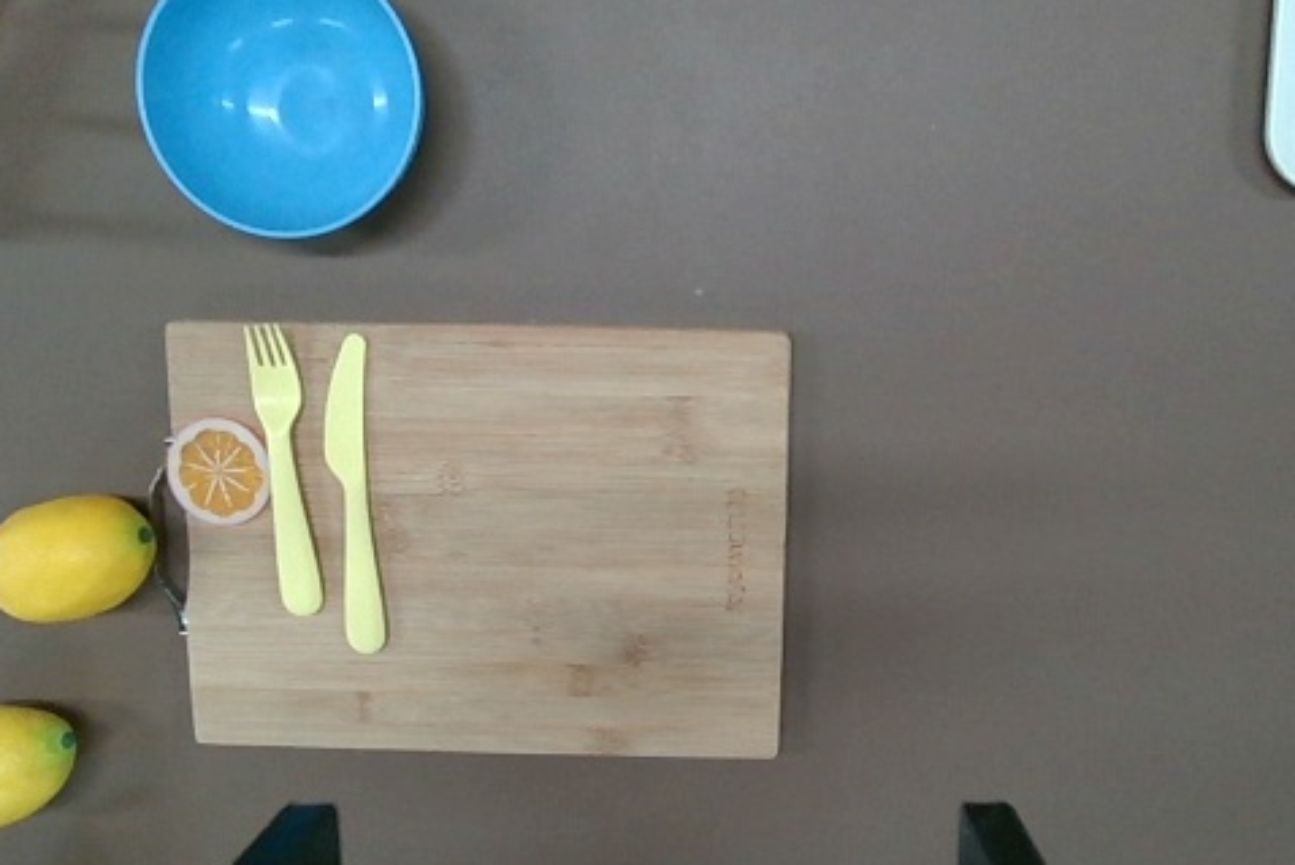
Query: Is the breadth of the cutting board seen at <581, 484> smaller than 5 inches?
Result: No.
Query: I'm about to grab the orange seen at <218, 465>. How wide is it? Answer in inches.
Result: roughly 2.1 inches
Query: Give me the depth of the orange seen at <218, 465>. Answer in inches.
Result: I'd say 21.8 inches.
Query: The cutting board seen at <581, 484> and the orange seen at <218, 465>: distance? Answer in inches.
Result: About 7.6 inches.
